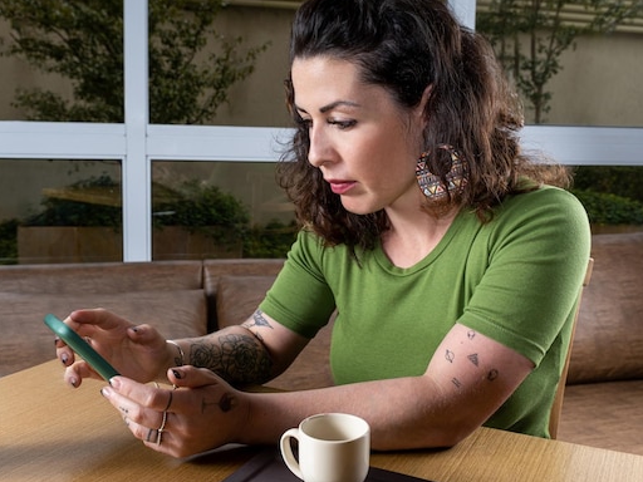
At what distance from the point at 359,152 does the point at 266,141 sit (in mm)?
1368

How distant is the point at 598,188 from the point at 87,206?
1.79 meters

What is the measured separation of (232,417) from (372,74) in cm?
55

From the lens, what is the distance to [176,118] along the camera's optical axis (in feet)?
8.20

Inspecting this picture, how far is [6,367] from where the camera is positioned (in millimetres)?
2056

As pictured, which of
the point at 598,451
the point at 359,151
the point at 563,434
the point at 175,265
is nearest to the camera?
the point at 598,451

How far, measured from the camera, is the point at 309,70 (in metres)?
1.22

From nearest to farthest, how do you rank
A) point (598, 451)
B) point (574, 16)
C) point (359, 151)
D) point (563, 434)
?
point (598, 451)
point (359, 151)
point (563, 434)
point (574, 16)

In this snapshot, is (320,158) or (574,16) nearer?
(320,158)

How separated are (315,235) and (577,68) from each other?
1811 mm

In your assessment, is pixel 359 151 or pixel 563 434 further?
pixel 563 434

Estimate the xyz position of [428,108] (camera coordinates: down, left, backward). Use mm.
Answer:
(-213, -172, -1258)

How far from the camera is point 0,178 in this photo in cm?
240

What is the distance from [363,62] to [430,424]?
55 centimetres

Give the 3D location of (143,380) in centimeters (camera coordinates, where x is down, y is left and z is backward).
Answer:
(22, 28, -126)

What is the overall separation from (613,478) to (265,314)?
71 cm

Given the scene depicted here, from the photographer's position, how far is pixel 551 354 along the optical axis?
1.24 metres

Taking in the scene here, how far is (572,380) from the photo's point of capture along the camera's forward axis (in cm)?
239

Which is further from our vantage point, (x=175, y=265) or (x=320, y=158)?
(x=175, y=265)

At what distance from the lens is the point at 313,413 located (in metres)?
1.02

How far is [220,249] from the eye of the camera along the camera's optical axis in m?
2.62

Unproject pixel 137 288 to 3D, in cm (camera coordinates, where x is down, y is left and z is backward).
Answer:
(13, 53, -227)

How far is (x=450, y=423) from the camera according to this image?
1.00 m
